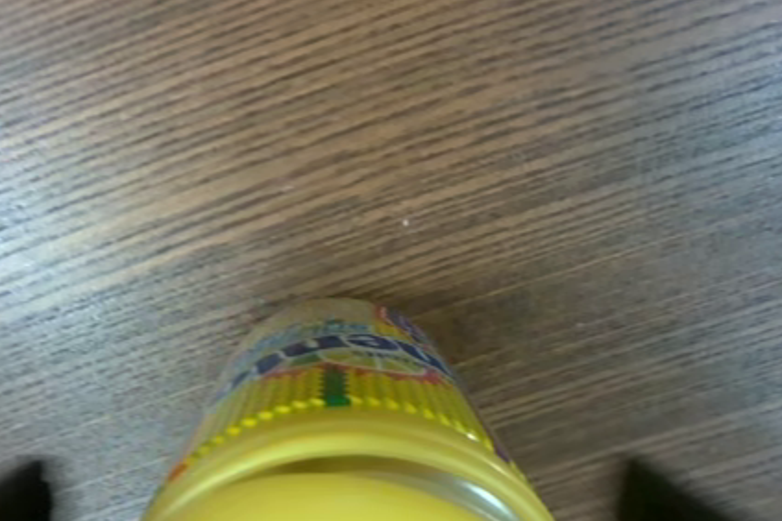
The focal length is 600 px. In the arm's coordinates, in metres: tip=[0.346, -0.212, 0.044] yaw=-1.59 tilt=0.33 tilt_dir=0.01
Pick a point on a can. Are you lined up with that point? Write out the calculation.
Can: pixel (344, 496)
Where the gripper would land: (333, 383)
Gap right in the image ≈ 0.003 m
Gap up in the image ≈ 0.018 m (measured in the arm's xy plane; from this camera angle, the point appears below the landing spot)
Image right, in the arm's axes = (cos(yaw), sin(yaw)) = (cos(-1.59), sin(-1.59)) = (-0.019, -1.000)
Image up, in the arm's axes = (-sin(yaw), cos(yaw)) = (1.000, -0.019)
Move = gap right * image right + gap up * image up = 0.003 * (-0.019, -1.000) + 0.018 * (1.000, -0.019) = (0.018, -0.003) m
Target = tip + move = (0.346, -0.212) + (0.018, -0.003) = (0.364, -0.215) m
Distance to move = sqrt(0.018^2 + (-0.003)^2) = 0.018 m
Lined up (within 0.02 m)? 0.018 < 0.02, so yes
